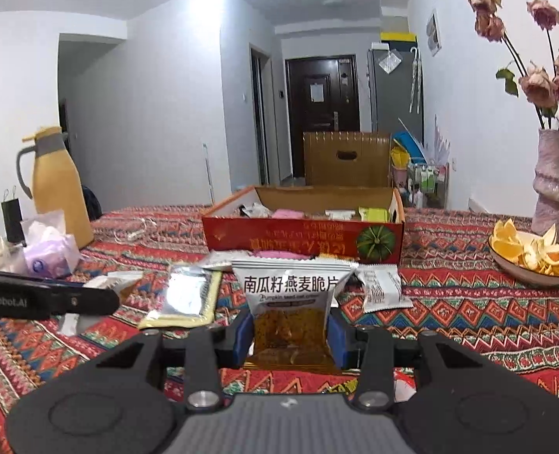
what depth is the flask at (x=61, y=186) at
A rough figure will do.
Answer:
0.5 m.
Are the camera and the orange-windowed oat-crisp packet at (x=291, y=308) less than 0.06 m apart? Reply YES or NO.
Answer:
NO.
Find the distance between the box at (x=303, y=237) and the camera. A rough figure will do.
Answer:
0.4 m.
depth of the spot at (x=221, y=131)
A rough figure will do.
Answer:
2.8 m.
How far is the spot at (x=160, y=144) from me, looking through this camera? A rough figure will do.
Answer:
3.1 m.
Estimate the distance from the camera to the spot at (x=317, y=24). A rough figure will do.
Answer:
3.7 m.
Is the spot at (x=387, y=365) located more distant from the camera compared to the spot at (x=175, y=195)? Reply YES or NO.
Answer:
NO.
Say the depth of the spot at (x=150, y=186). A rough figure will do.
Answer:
3.3 m.
